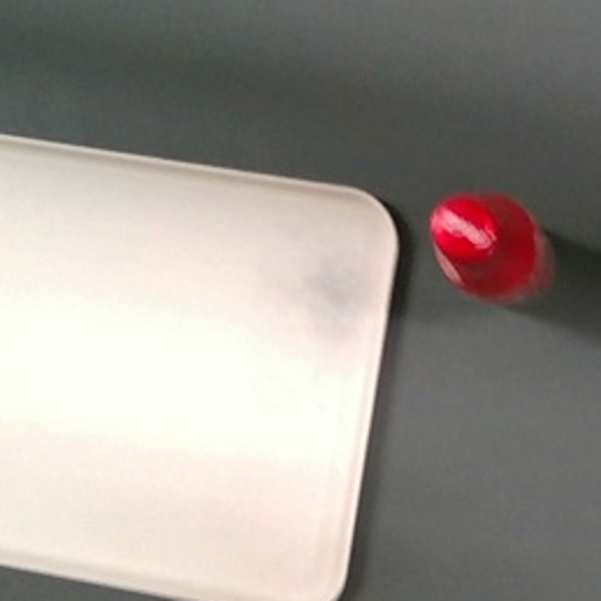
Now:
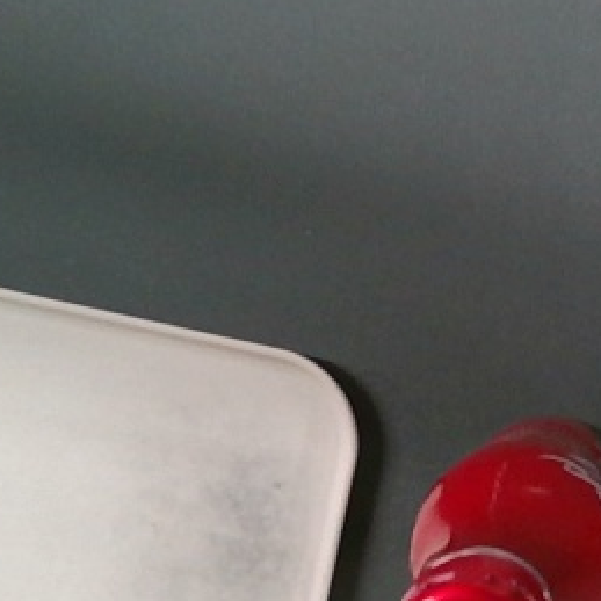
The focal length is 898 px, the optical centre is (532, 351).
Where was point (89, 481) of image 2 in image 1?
[233, 278]
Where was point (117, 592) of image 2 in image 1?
[254, 345]
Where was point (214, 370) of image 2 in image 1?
[307, 206]
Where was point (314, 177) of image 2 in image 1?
[362, 86]
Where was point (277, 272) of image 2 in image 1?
[343, 145]
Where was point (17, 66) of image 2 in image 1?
[176, 28]
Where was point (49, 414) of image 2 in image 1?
[207, 239]
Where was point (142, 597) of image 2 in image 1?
[270, 347]
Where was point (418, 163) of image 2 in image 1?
[425, 74]
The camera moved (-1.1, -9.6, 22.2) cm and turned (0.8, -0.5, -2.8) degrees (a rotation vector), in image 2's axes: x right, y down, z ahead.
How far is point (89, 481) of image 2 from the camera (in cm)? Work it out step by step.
Same point in image 1: (233, 278)
Lens distortion: small
With the camera's turn undone = (233, 278) rotated by (-0.8, 0.5, 2.8) degrees = (246, 277)
Disparity in y = 277 - 481 = -204 px
Pixels from centre = 277 - 351 = -74 px
Depth = (focal length × move down - pixels from centre × move ahead) / disparity = (898 × (-9.6) - (-74) × 22.2) / (-204) = (-8620.8 - (-1642.8)) / (-204) = -6978 / (-204) = 34.2 cm
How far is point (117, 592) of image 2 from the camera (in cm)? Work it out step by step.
Same point in image 1: (254, 345)
Lens distortion: small
With the camera's turn undone = (254, 345) rotated by (-0.8, 0.5, 2.8) degrees = (263, 344)
Disparity in y = 344 - 592 = -248 px
Pixels from centre = 344 - 351 = -7 px
Depth = (focal length × move down - pixels from centre × move ahead) / disparity = (898 × (-9.6) - (-7) × 22.2) / (-248) = (-8620.8 - (-155.4)) / (-248) = -8465.4 / (-248) = 34.1 cm
